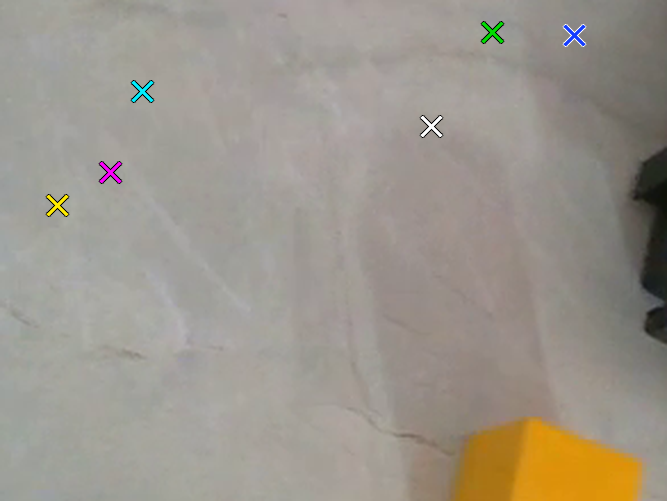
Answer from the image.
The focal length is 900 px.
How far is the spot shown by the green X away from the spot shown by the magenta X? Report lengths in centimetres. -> ~12.3cm.
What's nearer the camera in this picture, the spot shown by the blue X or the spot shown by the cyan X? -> The spot shown by the cyan X.
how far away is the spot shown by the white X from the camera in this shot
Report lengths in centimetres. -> ~25.1cm.
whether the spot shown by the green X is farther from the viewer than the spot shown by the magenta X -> Yes.
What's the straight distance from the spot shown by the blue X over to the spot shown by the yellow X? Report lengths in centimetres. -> ~16.7cm.
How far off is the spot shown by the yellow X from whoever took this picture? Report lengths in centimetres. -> ~21.1cm.
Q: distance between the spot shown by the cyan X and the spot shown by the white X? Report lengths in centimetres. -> ~7.9cm.
